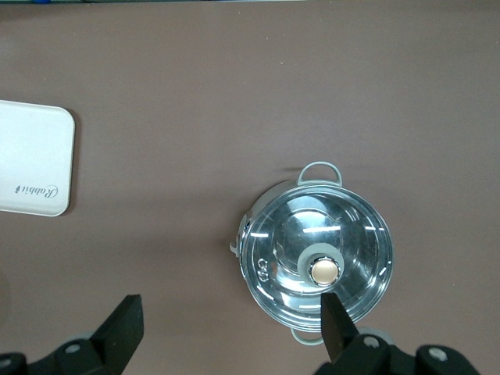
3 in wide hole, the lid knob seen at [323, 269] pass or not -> yes
